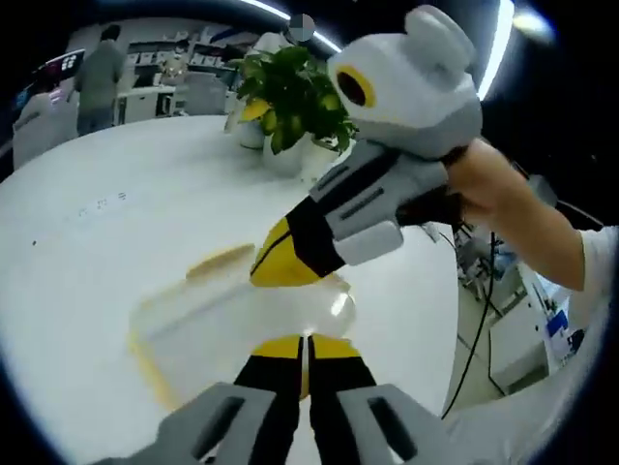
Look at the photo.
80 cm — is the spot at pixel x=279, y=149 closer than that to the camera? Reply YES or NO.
YES.
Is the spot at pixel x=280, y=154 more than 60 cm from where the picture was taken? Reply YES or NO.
NO.
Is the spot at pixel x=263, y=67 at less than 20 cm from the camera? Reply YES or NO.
NO.
